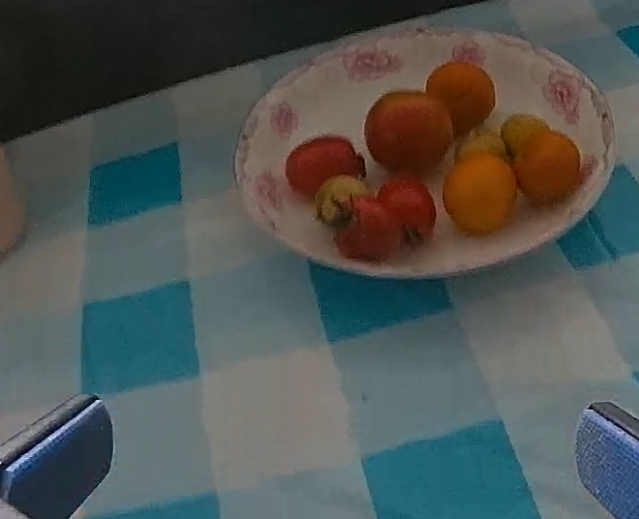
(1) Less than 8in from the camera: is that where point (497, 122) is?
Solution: no
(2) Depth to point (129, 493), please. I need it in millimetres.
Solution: About 263mm.
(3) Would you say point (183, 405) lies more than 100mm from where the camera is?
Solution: yes
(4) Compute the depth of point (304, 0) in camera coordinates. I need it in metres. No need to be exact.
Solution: Close to 0.42m.
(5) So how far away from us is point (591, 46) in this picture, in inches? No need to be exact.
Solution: Close to 16in.
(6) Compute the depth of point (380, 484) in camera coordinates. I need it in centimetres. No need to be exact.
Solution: The camera is 25cm from point (380, 484).
